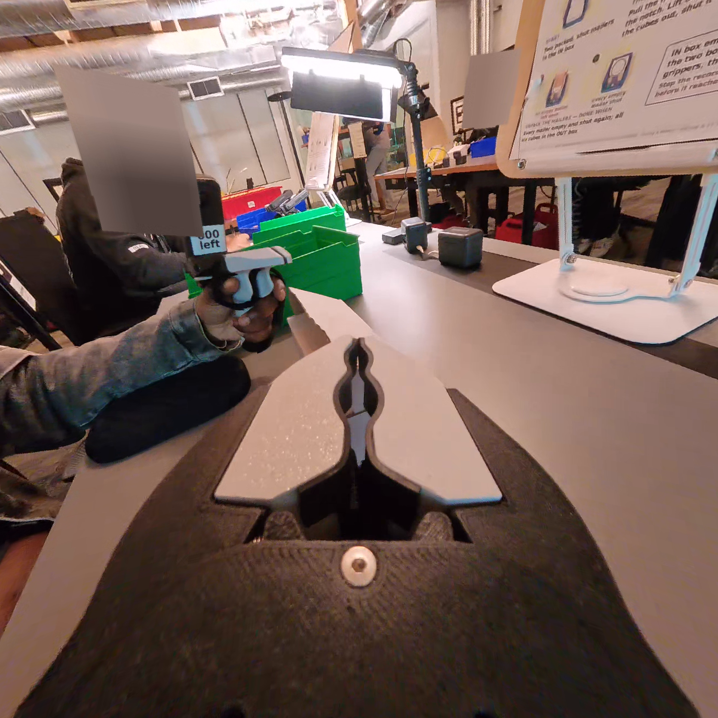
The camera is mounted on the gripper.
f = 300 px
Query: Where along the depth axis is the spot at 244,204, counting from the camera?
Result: Close to 188.5 cm.
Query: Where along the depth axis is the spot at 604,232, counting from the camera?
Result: Close to 209.0 cm.
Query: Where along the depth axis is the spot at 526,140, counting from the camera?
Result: Close to 38.4 cm.
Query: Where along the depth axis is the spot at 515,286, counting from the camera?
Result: Close to 45.4 cm.
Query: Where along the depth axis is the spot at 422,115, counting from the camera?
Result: Close to 77.9 cm.
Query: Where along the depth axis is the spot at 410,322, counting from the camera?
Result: Close to 43.9 cm.
